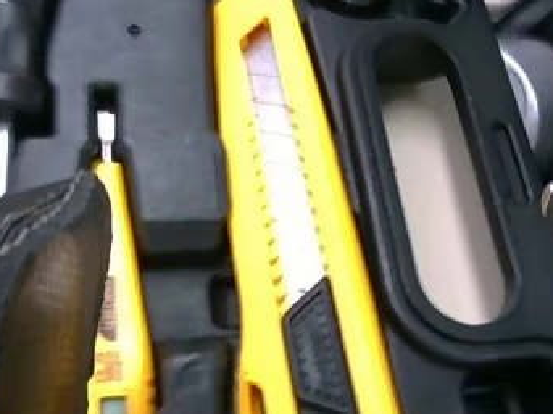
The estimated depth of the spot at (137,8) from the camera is 17.5 centimetres.
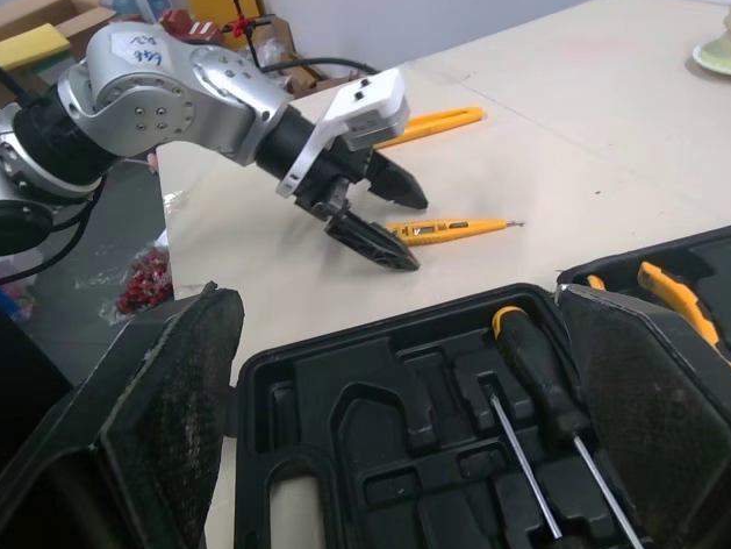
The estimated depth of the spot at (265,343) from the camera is 29.9 centimetres.
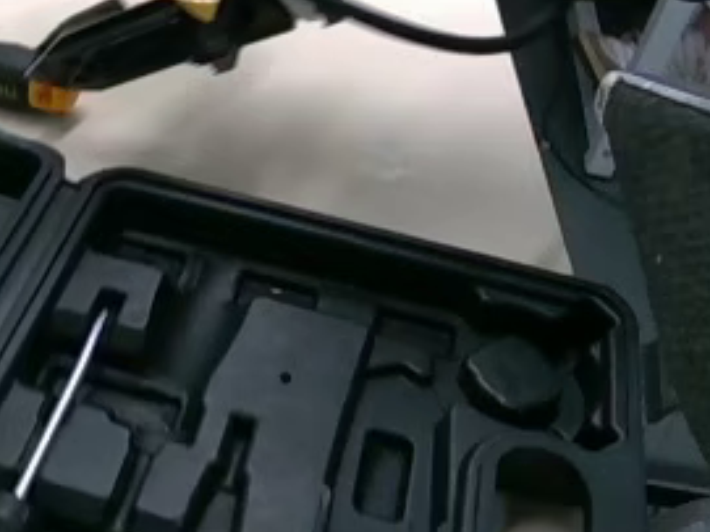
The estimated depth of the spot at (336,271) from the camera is 35.6 centimetres.
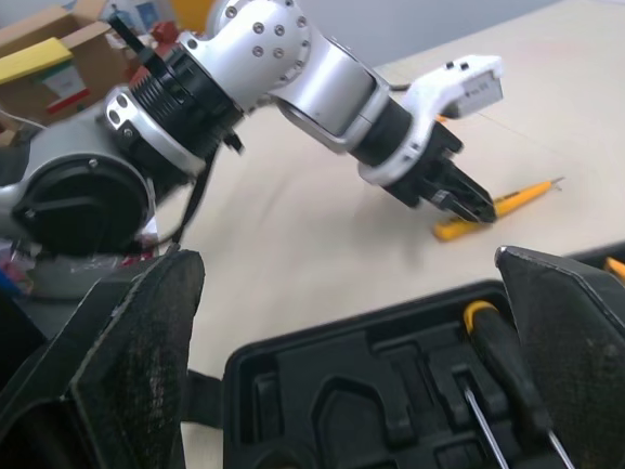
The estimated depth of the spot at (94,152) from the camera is 23.2 centimetres.
